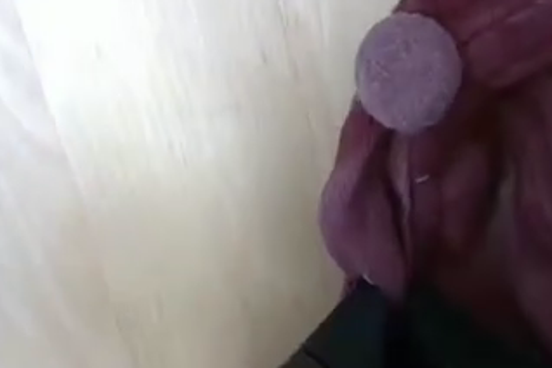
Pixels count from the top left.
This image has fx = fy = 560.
In the real world, how wide is the top button? Answer: 16 mm
What depth would a depth sensor at the camera report for the top button? Answer: 87 mm
